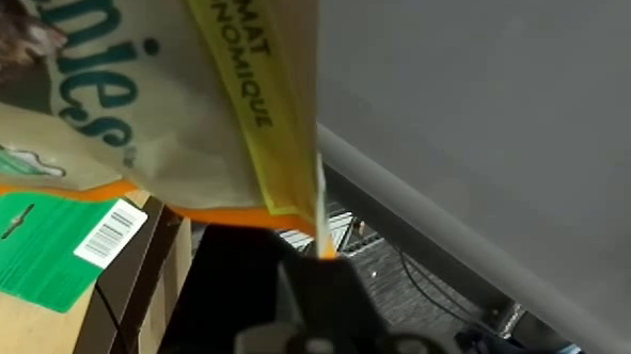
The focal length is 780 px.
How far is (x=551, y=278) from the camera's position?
3.634ft

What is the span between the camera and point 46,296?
0.441 m

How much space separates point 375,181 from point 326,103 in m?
0.177

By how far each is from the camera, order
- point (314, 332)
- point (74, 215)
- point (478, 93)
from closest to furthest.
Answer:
point (314, 332)
point (74, 215)
point (478, 93)

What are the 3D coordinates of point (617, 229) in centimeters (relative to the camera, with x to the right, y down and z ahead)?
(38.8, 7.2, 110.8)

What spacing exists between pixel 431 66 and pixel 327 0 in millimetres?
254

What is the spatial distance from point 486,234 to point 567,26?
1.127 feet

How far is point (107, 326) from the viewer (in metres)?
1.645

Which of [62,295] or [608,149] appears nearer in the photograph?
[62,295]

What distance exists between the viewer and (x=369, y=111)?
1.316m

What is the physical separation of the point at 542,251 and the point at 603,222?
0.083 m

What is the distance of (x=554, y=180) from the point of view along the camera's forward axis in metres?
1.165

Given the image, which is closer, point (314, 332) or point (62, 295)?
point (314, 332)

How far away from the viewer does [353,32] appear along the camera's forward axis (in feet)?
4.571

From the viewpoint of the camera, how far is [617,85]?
3.917ft

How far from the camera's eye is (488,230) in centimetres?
116.6

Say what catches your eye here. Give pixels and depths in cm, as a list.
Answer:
- green box [18,246]: 39.9 cm

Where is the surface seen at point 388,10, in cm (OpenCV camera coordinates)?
(11.6, -28.1, 138.7)
